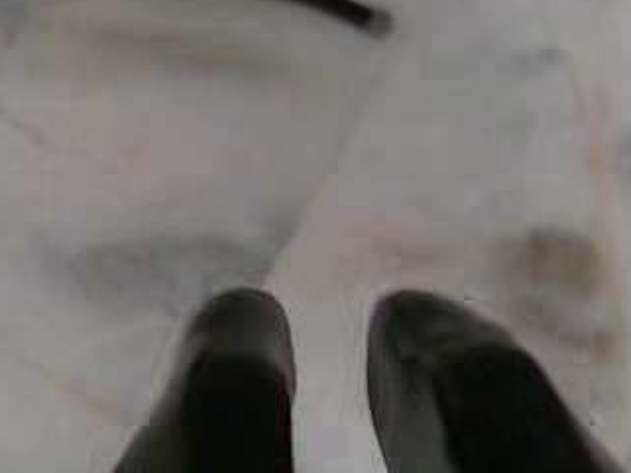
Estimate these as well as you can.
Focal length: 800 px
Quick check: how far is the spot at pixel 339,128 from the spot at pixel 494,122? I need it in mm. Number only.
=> 140
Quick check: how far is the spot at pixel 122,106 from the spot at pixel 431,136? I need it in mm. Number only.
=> 291
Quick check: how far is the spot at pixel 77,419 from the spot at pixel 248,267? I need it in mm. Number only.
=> 198
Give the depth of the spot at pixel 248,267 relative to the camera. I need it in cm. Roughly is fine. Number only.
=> 70
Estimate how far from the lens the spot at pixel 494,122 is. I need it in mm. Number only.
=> 751
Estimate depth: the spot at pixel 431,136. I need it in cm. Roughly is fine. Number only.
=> 74
